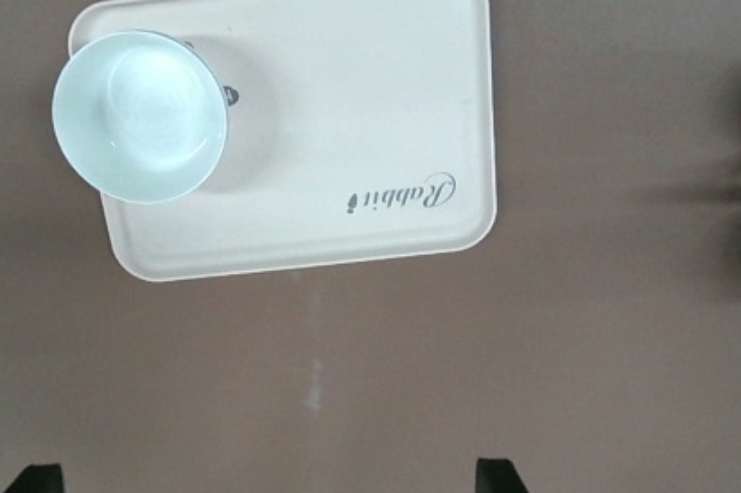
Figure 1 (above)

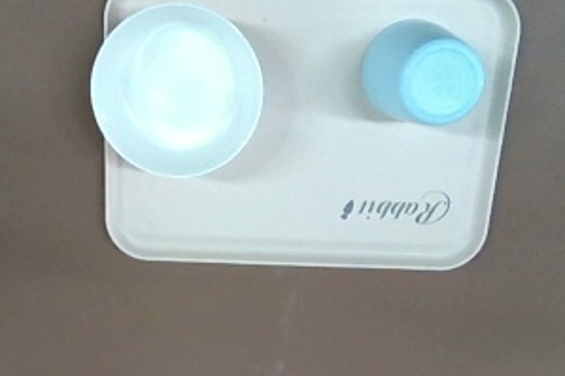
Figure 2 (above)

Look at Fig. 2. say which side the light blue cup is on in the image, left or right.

right

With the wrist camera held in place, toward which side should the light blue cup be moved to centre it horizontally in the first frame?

right

